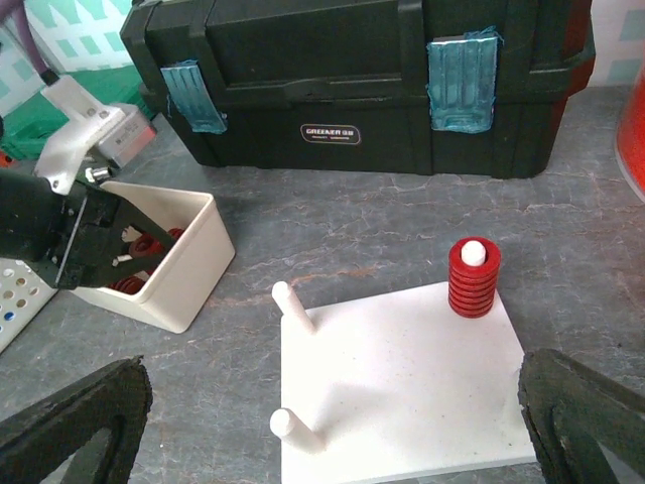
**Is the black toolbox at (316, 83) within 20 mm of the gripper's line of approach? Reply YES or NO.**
NO.

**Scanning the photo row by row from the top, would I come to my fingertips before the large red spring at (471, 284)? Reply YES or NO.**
NO.

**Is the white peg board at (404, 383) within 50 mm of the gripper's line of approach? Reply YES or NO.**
NO.

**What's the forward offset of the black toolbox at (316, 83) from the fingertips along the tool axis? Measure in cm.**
26.3 cm.

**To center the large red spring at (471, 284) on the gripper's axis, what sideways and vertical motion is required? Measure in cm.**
8.6 cm to the right / 5.5 cm down.

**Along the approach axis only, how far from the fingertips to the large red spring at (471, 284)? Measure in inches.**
4.9 in.

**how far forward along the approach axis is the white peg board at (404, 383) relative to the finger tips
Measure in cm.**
10.7 cm.

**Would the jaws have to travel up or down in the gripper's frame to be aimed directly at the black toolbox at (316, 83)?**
Up.

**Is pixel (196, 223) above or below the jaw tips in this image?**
Above.

